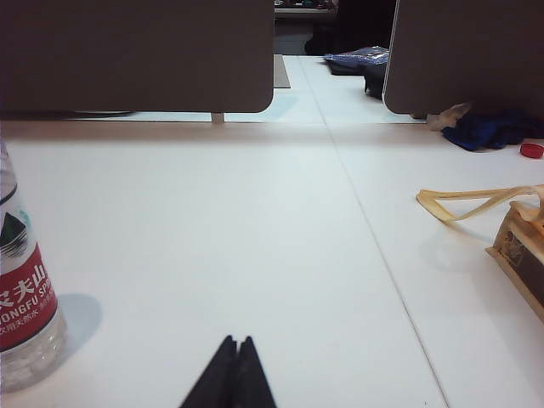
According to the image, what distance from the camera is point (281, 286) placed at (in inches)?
13.29

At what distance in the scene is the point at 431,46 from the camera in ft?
2.134

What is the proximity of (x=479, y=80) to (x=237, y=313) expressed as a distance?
2.023 ft

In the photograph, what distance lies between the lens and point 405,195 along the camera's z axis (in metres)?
0.486

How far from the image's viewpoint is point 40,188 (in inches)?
18.97

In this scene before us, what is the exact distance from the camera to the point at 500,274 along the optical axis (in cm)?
35.8

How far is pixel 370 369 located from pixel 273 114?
0.582 metres

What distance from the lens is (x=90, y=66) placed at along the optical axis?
2.117 ft

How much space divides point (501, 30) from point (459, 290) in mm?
513

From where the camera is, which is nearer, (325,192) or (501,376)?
(501,376)

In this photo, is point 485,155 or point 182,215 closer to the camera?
point 182,215

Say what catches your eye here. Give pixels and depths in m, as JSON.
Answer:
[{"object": "paper bag", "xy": [518, 242], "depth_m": 0.347}]

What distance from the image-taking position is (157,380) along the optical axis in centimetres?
25.6

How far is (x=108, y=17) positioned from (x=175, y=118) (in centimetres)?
19.4

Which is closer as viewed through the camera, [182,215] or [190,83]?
[182,215]

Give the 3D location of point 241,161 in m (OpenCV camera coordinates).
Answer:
(-0.052, -0.062, 0.569)

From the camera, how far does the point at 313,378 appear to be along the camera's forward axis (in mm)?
260

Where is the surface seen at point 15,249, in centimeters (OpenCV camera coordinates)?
(-14.7, 2.6, 21.8)
